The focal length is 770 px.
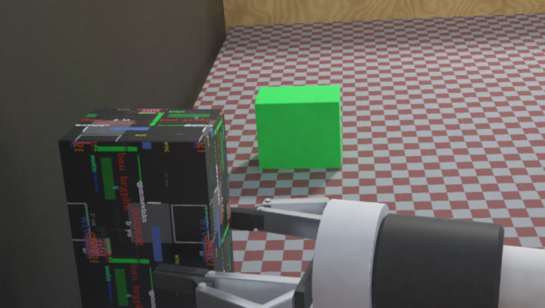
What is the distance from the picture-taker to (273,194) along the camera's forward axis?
80.0 centimetres

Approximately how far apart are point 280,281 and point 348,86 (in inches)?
25.17

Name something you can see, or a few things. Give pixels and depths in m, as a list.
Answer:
- block (299, 127): 0.829 m

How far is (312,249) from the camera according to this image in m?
0.70

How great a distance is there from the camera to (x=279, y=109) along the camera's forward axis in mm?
822

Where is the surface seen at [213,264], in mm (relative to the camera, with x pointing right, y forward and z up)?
(-38, 507, -72)

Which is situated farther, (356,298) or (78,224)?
(78,224)

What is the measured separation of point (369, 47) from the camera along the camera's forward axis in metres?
1.23

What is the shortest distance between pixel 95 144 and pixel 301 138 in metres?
0.38

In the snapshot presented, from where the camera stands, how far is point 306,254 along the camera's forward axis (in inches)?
27.23

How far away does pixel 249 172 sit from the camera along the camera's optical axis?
2.785 ft

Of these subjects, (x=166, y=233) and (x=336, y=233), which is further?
(x=166, y=233)

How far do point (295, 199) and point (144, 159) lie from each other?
139 millimetres

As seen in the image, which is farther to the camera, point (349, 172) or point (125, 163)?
point (349, 172)

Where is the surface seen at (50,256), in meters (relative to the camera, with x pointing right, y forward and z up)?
(-0.164, 0.574, -0.076)

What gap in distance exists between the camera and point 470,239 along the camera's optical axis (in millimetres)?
457

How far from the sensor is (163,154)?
483mm
